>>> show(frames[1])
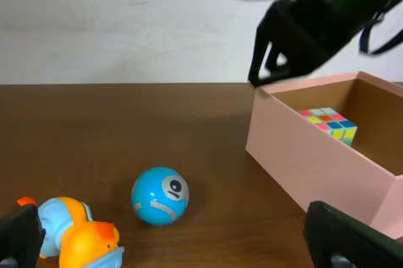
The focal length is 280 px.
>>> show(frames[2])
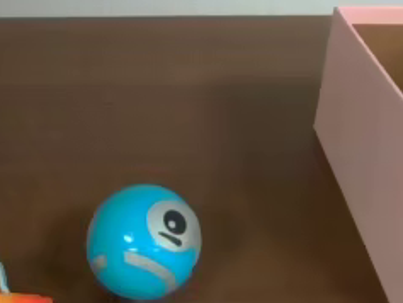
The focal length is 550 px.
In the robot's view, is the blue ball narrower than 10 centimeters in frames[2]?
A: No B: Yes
B
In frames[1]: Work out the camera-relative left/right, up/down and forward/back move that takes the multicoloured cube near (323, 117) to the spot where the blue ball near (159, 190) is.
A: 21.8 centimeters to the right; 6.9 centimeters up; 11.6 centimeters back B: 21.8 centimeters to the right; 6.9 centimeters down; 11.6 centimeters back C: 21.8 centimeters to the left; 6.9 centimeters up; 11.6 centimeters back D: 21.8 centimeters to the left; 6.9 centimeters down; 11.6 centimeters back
D
